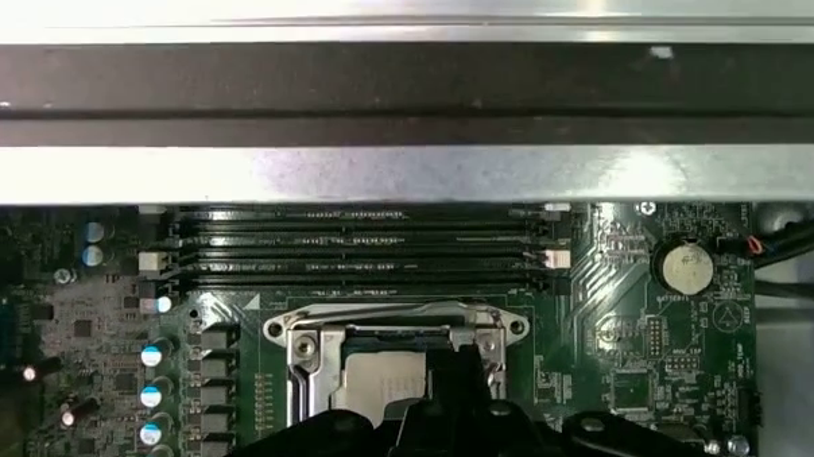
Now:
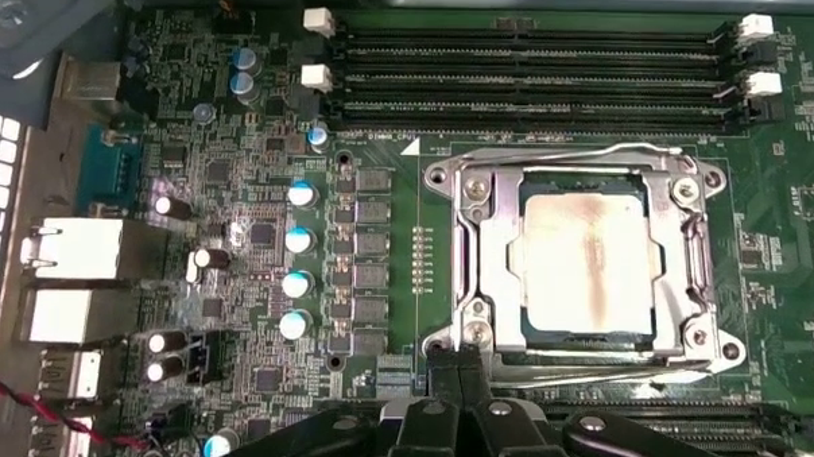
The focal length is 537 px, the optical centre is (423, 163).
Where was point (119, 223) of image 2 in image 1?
out of view
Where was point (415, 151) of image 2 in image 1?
[256, 306]
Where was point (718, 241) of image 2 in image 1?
[518, 381]
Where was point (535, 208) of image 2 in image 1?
[354, 364]
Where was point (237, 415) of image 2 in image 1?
out of view
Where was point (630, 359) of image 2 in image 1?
out of view
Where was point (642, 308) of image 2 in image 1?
hidden
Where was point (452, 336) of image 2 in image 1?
out of view
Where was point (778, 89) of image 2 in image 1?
[567, 265]
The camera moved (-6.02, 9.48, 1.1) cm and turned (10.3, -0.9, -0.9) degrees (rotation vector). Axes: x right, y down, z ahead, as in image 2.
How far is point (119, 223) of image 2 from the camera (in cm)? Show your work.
In image 1: out of view, so can't triangulate
Depth ≈ 14.9 cm
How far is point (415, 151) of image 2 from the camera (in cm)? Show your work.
In image 1: (256, 306)
Lens distortion: small
Corrected for the turn = (256, 306) rotated by (-10.3, 0.9, 0.9) degrees = (251, 412)
Shift in y = 412 − 151 = 261 px
Pixels from centre = 412 − 163 = 249 px
Depth = (focal length × move down − pixels from centre × move ahead) ÷ shift = (537 × 9.48 − 249 × 1.1) ÷ 261 = (5090.76 − 273.9) ÷ 261 = 4816.86 ÷ 261 = 18.5 cm
